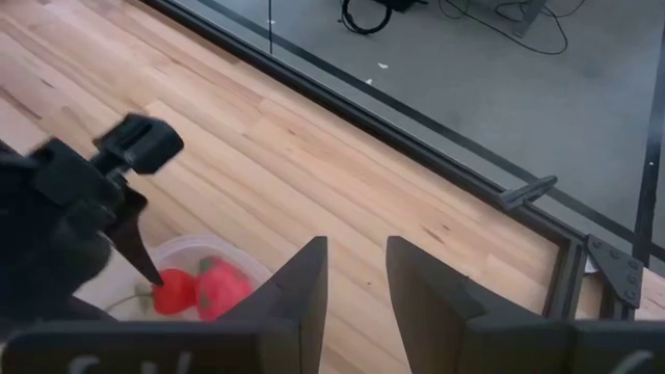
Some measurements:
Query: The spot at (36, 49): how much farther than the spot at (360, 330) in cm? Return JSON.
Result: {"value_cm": 13.8}
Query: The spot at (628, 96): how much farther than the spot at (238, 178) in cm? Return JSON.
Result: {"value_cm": 173.5}
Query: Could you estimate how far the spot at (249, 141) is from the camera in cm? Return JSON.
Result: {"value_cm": 42.3}
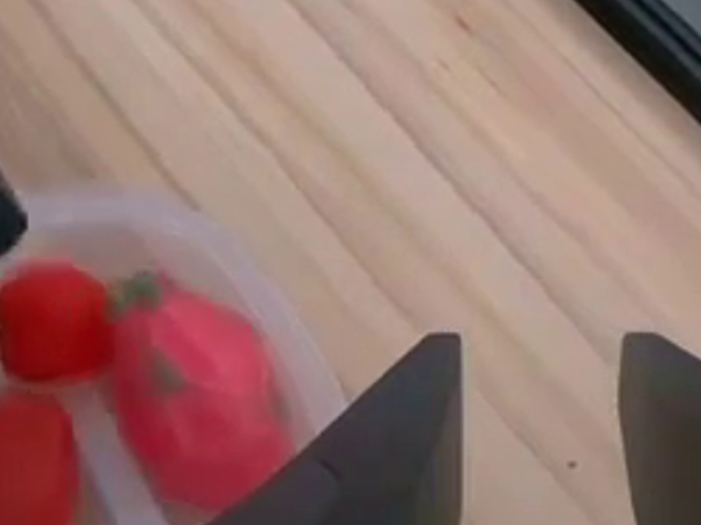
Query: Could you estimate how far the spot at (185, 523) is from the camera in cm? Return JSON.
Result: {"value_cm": 29.5}
